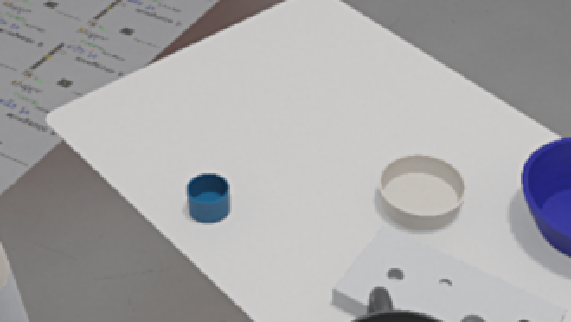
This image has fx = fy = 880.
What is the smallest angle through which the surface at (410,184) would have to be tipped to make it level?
0°

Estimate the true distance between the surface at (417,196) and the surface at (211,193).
6in

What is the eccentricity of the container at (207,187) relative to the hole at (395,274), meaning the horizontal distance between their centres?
6in

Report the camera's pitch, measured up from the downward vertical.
47°

